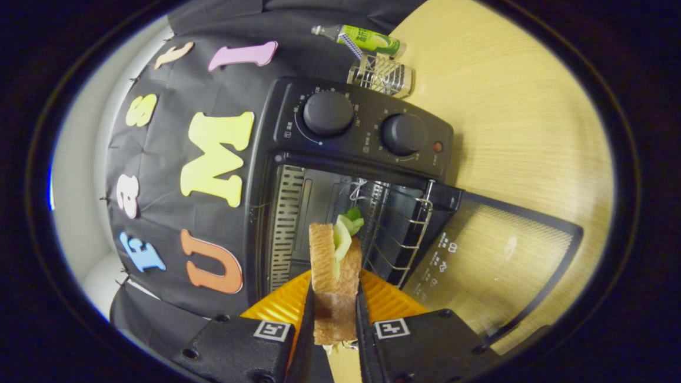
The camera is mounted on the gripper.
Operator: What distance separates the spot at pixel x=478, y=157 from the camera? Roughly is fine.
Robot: ~15 centimetres.
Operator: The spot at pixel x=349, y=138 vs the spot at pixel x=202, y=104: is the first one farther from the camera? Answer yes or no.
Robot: No.
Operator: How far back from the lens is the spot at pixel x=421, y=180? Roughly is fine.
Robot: ~17 centimetres.
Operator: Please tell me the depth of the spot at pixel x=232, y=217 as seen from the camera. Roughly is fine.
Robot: ~54 centimetres.
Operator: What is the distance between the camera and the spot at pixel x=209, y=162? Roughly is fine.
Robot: ~53 centimetres.
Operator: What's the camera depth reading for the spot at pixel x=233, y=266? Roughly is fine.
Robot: ~54 centimetres.
